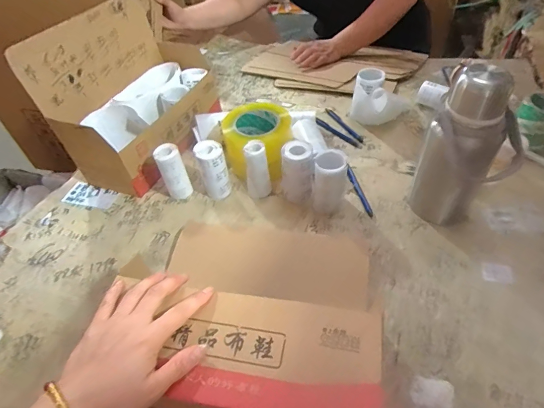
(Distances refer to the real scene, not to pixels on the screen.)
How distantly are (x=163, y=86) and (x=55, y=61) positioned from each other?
7.93 inches

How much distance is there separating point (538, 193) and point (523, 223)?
88 millimetres

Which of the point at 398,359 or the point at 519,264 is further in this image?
the point at 519,264

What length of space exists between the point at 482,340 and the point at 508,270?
0.408 feet

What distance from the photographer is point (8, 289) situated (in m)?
0.577

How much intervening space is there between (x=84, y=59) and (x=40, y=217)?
29.5 centimetres

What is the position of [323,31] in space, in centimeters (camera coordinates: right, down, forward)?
(18.6, -62.9, 126.7)

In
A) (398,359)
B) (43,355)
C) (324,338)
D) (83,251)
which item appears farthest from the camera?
(83,251)

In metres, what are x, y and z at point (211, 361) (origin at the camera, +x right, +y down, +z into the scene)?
(-0.057, 0.151, 0.358)

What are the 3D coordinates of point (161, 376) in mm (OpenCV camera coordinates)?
(-99, 155, 339)

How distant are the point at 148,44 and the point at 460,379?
2.752ft

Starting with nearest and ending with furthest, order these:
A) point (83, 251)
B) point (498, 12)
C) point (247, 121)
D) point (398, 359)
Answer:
point (398, 359) < point (83, 251) < point (247, 121) < point (498, 12)

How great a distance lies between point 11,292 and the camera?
0.575 m

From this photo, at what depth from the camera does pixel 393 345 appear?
0.475 m

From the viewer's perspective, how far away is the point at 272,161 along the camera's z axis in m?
0.661

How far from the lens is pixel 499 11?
196.8cm

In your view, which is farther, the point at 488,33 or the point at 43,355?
the point at 488,33

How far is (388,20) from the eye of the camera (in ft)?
3.288

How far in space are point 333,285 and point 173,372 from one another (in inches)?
10.48

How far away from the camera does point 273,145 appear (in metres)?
0.652

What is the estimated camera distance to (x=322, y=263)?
1.822ft

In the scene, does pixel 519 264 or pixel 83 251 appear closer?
pixel 519 264

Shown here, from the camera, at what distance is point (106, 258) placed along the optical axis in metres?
0.601
